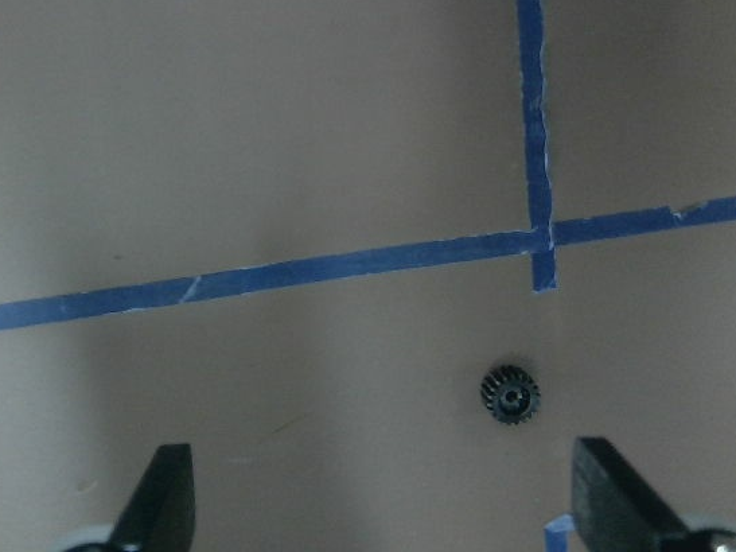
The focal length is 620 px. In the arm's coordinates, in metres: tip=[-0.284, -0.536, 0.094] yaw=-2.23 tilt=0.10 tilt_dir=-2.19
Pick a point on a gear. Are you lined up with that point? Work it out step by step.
Gear: at (509, 391)
Spot straight below the gripper: (339, 351)
Offset right in the picture ~ 0.069 m
Offset up in the picture ~ -0.019 m
Picture right, in the arm's axes = (cos(yaw), sin(yaw)) = (cos(-2.23), sin(-2.23)) = (-0.612, -0.790)
Picture up, in the arm's axes = (-sin(yaw), cos(yaw)) = (0.790, -0.612)
Move = offset right * picture right + offset up * picture up = 0.069 * (-0.612, -0.790) + (-0.019) * (0.790, -0.612) = (-0.057, -0.043) m
Goal = tip + move = (-0.284, -0.536) + (-0.057, -0.043) = (-0.341, -0.579) m
Distance to move = sqrt((-0.057)**2 + (-0.043)**2) = 0.071 m
Lined up (within 0.02 m)? 0.071 >= 0.02, so no
